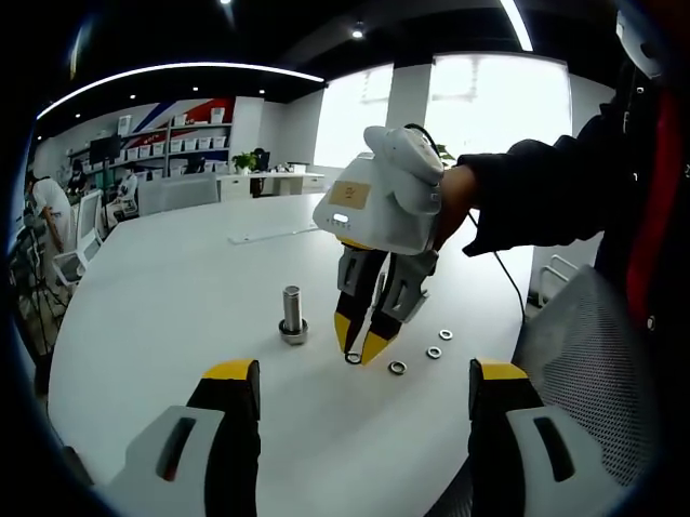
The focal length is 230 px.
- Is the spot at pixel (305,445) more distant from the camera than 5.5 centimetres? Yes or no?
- Yes
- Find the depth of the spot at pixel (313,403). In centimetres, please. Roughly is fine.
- About 18 centimetres
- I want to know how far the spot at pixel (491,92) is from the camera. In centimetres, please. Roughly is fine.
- About 161 centimetres
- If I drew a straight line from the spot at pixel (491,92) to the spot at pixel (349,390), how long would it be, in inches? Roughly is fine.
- About 113 inches
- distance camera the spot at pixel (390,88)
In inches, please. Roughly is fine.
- About 99 inches
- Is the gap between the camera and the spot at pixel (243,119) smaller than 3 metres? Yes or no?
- No
